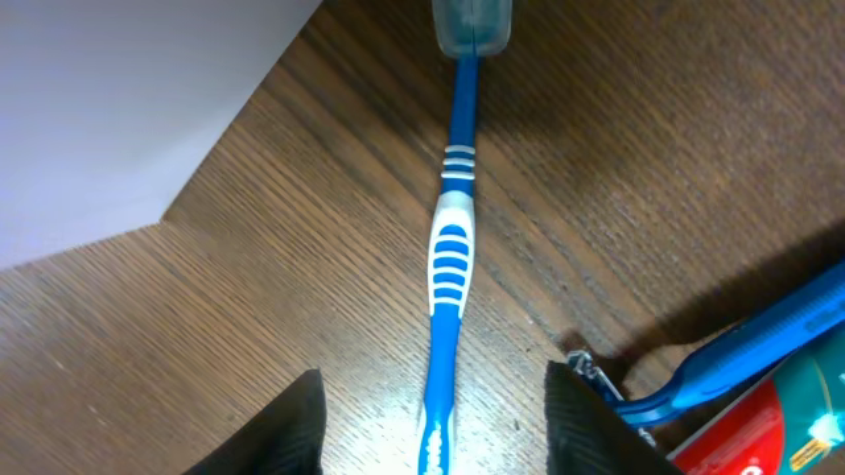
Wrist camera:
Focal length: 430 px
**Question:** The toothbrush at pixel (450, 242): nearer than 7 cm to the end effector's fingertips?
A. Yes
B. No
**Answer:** A

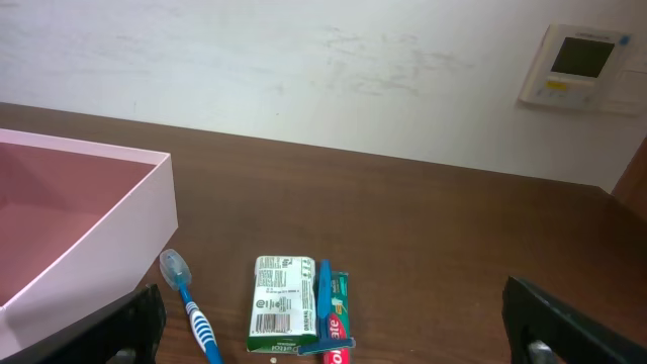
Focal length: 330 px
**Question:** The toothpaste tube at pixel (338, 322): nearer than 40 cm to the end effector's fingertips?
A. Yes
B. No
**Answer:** A

